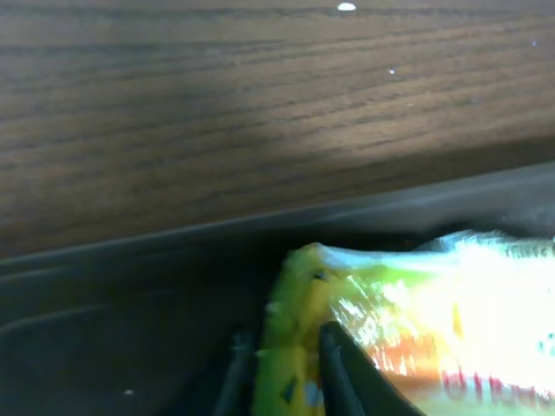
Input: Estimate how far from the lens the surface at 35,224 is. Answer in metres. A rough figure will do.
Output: Approximately 0.10 metres
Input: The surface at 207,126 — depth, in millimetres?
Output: Approximately 109 millimetres
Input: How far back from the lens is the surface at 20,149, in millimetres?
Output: Approximately 98 millimetres
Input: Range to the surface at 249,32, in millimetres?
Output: Approximately 117 millimetres
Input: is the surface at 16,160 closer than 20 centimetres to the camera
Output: Yes
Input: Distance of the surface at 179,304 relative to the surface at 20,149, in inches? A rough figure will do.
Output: Approximately 2 inches
